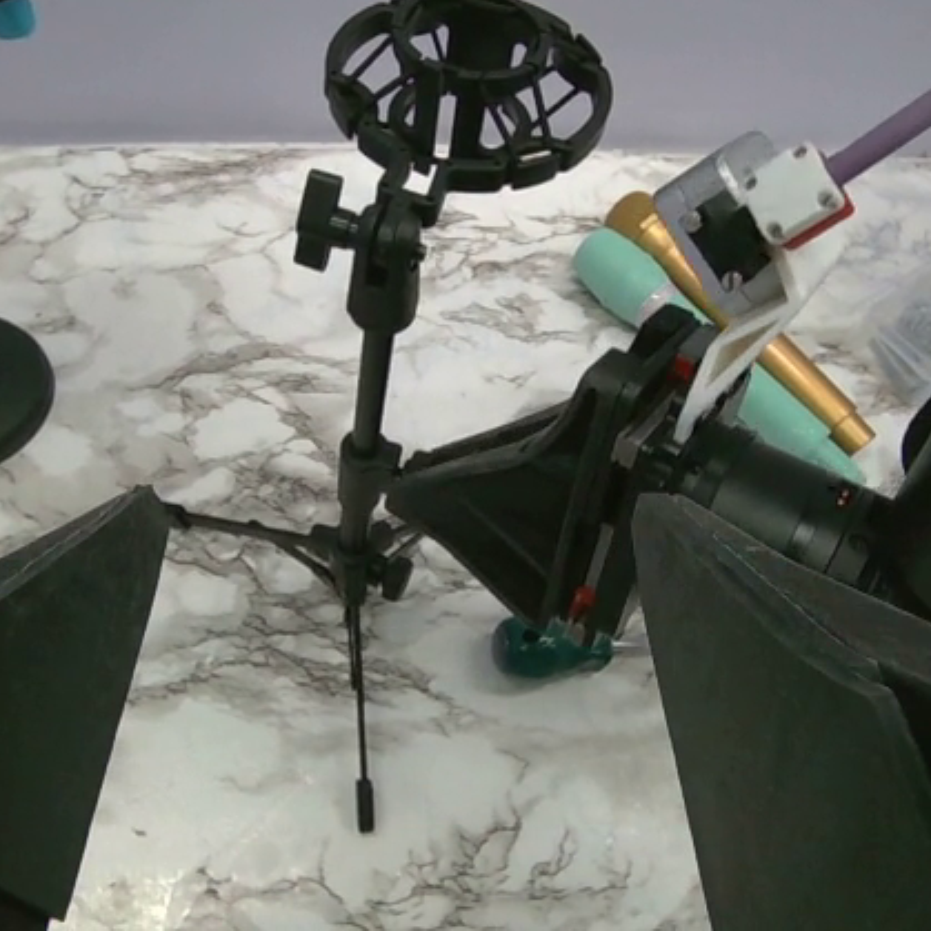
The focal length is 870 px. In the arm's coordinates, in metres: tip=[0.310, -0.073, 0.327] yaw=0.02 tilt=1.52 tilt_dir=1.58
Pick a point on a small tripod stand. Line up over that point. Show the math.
Small tripod stand: at (472, 47)
Where the gripper would land: (338, 853)
Error right in the image ≈ 0.021 m
Error up in the image ≈ 0.196 m
Image right, in the arm's axes = (cos(yaw), sin(yaw)) = (cos(0.02), sin(0.02)) = (1.000, 0.020)
Image up, in the arm's axes = (-sin(yaw), cos(yaw)) = (-0.020, 1.000)
Move = error right · image right + error up · image up = 0.021 · (1.000, 0.020) + 0.196 · (-0.020, 1.000) = (0.017, 0.196) m
New position = tip + move = (0.310, -0.073) + (0.017, 0.196) = (0.327, 0.123) m
Length of the move = √(0.017² + 0.196²) = 0.197 m
Lined up to begin with (within 0.02 m)? 0.197 ≥ 0.02, so no
